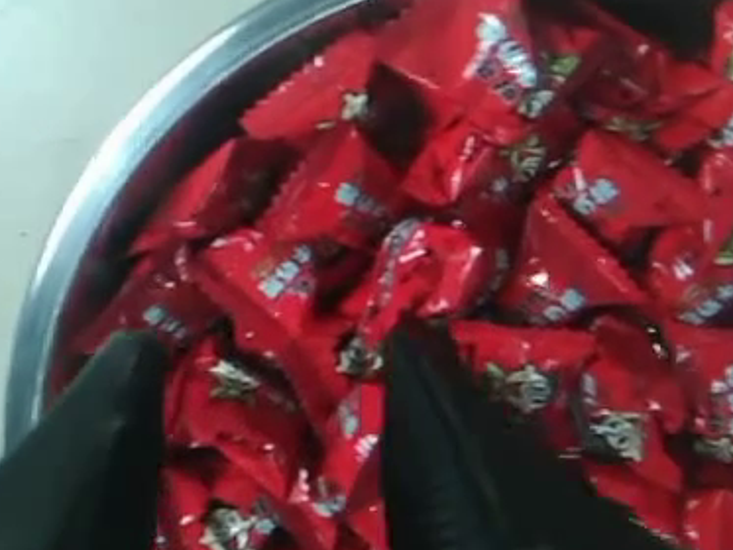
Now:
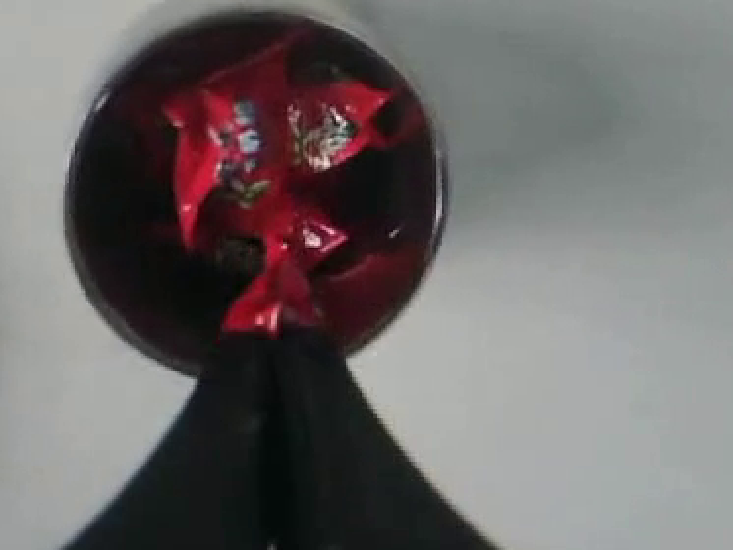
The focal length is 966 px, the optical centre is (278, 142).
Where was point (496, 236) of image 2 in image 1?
out of view
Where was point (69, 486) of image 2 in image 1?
out of view
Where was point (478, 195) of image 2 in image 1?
out of view
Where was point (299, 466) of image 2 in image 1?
on the gripper
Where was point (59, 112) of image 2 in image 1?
out of view
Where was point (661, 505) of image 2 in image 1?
out of view
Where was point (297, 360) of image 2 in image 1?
on the gripper
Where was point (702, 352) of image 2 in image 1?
out of view
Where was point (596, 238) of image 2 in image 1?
out of view
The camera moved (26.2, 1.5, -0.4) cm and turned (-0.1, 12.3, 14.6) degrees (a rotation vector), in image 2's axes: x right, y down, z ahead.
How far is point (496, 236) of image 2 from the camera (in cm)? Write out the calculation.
Same point in image 1: out of view, so can't triangulate
Depth ≈ 25.2 cm
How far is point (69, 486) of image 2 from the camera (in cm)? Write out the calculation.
Same point in image 1: out of view, so can't triangulate
Depth ≈ 25.7 cm
